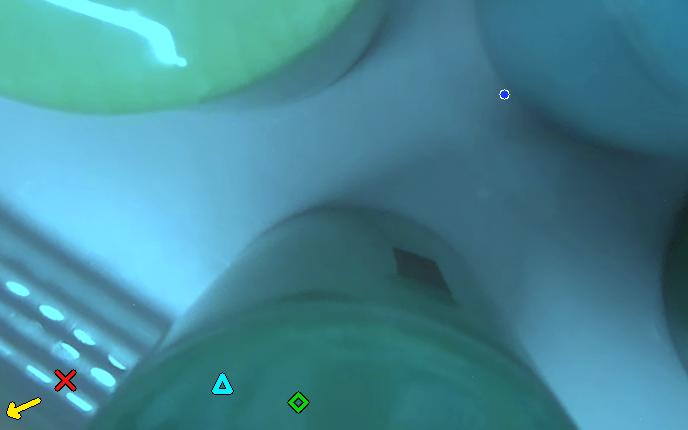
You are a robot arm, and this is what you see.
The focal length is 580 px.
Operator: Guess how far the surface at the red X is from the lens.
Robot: 166 mm.
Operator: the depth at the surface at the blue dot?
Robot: 148 mm.
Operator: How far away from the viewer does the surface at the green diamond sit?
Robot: 69 mm.
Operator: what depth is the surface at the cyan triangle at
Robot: 70 mm.
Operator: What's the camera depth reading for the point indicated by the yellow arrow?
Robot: 164 mm.
